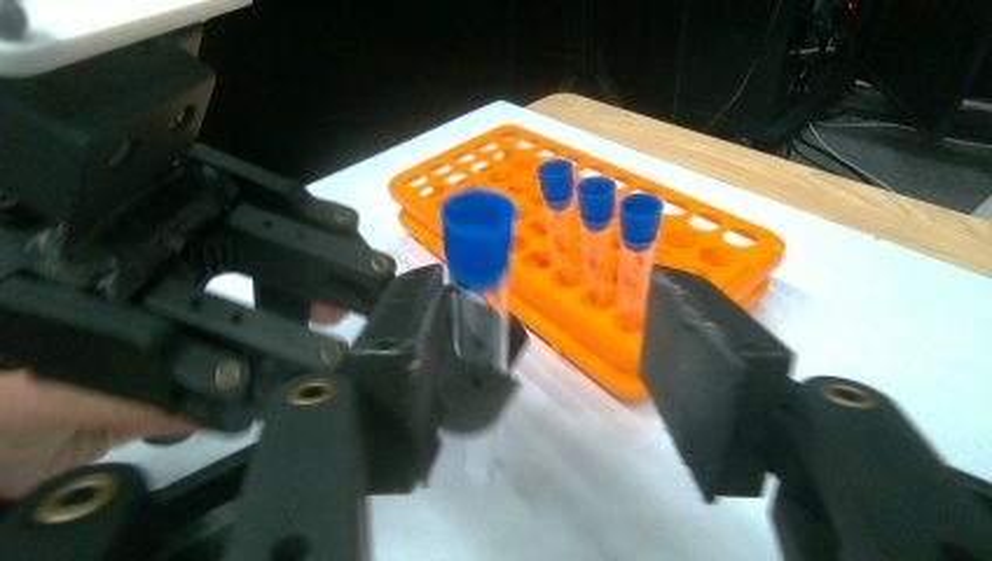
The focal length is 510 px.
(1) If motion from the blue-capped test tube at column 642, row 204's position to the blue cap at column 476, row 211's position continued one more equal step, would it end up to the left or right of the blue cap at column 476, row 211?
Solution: Left
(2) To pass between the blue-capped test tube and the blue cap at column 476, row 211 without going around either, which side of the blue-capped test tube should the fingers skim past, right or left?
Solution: Left
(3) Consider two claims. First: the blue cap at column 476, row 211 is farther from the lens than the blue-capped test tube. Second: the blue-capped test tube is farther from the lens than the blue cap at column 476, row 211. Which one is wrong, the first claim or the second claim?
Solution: The first claim
